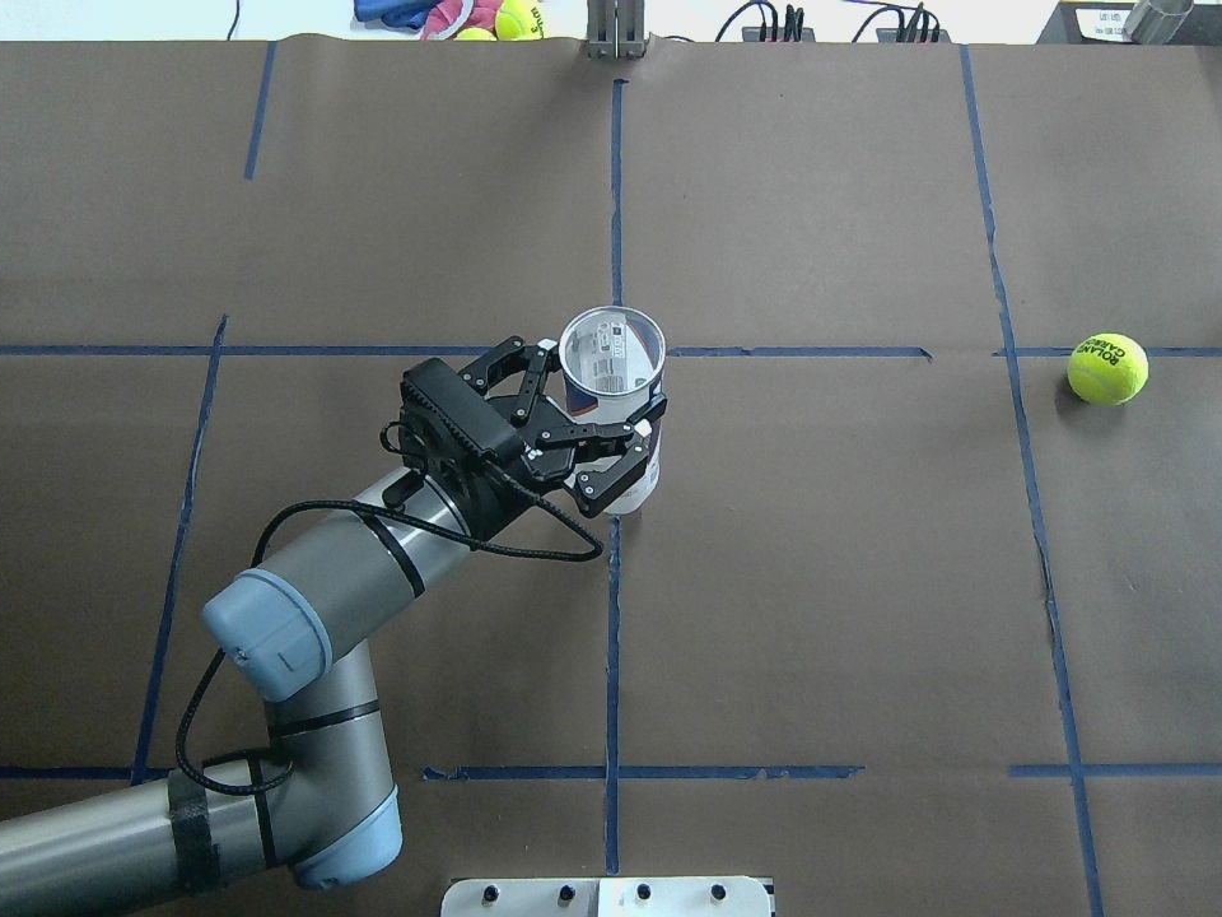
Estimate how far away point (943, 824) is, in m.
0.742
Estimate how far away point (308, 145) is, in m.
0.976
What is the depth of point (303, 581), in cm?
51.5
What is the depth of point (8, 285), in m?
0.915
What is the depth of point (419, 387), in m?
0.527
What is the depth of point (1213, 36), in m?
1.079
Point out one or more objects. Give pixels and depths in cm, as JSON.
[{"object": "pink cloth", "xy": [484, 13], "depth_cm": 115.4}, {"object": "spare tennis balls on desk", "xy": [516, 19], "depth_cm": 111.0}, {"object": "blue cloth", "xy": [399, 15], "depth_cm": 117.7}, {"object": "metal cup", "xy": [1151, 22], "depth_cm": 107.9}, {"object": "aluminium frame post", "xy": [614, 27], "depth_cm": 99.1}, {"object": "black cable connectors", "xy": [918, 26], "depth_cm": 111.9}]
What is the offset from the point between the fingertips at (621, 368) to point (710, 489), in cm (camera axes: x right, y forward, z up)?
8.2, 18.1, -9.7
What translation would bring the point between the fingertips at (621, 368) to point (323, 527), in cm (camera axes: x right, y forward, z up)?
-17.9, -12.7, -10.9
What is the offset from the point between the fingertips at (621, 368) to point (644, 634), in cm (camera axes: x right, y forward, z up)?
1.8, 12.7, -22.5
